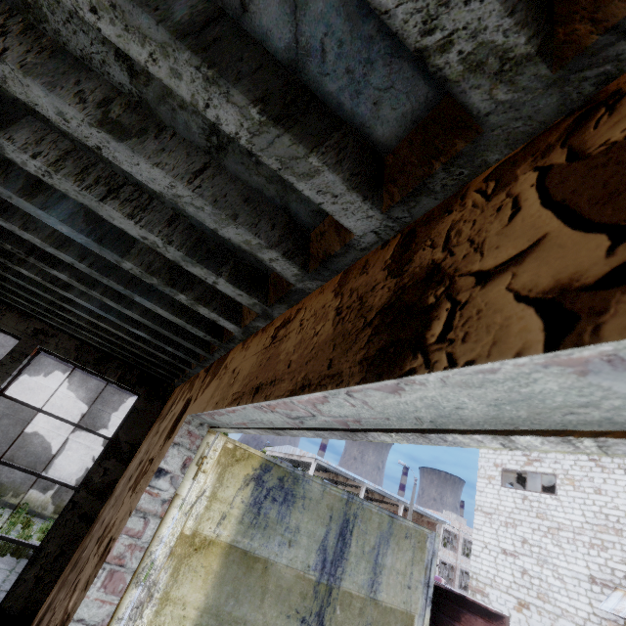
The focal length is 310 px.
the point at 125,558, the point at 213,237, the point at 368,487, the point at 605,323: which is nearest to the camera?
the point at 605,323

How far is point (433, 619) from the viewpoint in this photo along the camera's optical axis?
1098cm

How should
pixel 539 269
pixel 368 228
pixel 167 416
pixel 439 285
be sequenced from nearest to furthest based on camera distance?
pixel 539 269 → pixel 439 285 → pixel 368 228 → pixel 167 416

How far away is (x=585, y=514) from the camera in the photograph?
570 inches

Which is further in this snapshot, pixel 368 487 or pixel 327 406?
pixel 368 487

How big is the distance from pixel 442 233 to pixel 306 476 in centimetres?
292

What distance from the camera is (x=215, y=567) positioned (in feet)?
8.34

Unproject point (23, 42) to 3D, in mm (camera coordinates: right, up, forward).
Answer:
(-1045, 978, 1132)

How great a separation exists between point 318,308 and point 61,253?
2241 mm

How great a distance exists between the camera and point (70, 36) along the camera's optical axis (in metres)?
1.13

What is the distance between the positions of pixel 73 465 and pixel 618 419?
16.4 meters

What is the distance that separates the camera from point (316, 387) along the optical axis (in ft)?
3.22

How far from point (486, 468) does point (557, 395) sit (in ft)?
76.7

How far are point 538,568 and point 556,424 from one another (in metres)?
21.1

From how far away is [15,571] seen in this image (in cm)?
761

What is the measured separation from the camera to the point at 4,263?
11.2 ft

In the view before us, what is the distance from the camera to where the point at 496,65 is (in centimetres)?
67

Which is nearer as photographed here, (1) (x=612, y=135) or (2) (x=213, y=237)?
(1) (x=612, y=135)

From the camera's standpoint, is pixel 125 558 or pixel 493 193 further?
pixel 125 558

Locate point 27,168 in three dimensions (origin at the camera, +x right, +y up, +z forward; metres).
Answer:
(-1.47, 0.75, 1.62)

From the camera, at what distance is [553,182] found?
62cm

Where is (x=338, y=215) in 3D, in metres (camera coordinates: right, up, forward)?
(0.10, 0.36, 1.15)

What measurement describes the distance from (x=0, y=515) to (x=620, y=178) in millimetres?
14871
